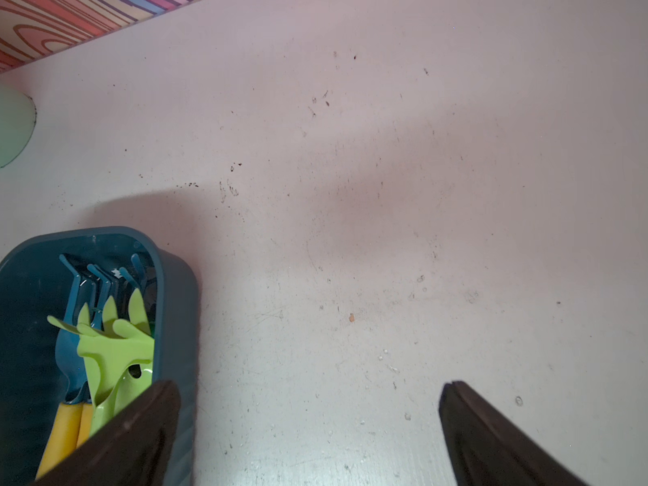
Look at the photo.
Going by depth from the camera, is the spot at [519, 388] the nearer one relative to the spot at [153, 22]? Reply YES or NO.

YES.

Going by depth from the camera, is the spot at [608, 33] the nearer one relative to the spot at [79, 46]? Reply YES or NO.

YES.

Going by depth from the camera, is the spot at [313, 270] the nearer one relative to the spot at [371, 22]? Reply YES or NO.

YES.

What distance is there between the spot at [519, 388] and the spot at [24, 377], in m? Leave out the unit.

0.408

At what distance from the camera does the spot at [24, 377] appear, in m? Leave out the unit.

0.232

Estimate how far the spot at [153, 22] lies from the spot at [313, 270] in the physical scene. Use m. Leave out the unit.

0.368

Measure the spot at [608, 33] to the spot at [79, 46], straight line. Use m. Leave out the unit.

0.592

